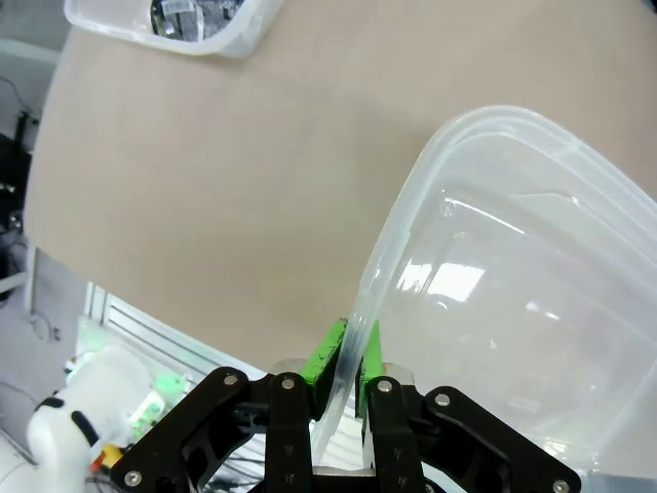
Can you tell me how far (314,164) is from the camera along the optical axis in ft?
1.122

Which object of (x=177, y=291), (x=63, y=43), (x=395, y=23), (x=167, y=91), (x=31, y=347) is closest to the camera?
(x=395, y=23)

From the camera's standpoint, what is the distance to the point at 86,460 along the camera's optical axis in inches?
15.38

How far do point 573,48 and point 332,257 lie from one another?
0.337m

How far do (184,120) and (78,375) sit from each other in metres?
0.450

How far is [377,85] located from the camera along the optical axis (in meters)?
0.319

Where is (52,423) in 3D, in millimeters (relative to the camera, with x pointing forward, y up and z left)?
(375, -239, 384)

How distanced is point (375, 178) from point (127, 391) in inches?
20.27

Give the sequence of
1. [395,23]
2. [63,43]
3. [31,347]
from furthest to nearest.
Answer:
[31,347]
[63,43]
[395,23]

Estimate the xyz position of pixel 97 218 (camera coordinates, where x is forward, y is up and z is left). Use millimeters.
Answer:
(382, 40, 275)

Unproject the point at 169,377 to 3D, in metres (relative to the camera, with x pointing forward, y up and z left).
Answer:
(0.584, -0.219, 0.277)

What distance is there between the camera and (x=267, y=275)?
0.372m

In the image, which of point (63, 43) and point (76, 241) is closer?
point (76, 241)

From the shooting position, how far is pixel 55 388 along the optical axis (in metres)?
1.617

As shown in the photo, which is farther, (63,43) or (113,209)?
(63,43)

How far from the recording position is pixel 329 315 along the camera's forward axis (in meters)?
0.374

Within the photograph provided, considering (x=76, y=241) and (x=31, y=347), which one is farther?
(x=31, y=347)

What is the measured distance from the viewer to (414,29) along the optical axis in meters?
0.301

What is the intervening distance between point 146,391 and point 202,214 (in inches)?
15.22

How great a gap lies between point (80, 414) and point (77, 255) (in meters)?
0.242

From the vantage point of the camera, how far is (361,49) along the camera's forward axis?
31.2 cm

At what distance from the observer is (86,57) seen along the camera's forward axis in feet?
1.112

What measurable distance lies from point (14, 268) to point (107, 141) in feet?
5.778
